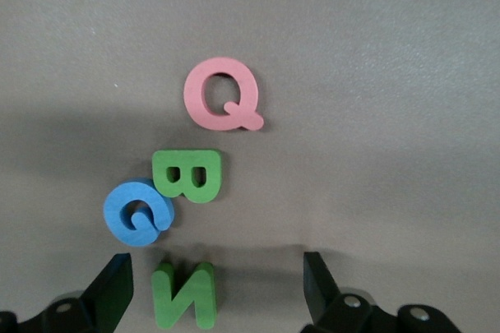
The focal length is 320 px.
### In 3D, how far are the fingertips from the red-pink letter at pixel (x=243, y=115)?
3.1 inches.

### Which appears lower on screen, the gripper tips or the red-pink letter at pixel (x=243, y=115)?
The gripper tips.

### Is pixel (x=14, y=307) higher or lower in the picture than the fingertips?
Lower.

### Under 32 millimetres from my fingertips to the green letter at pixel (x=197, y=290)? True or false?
True.

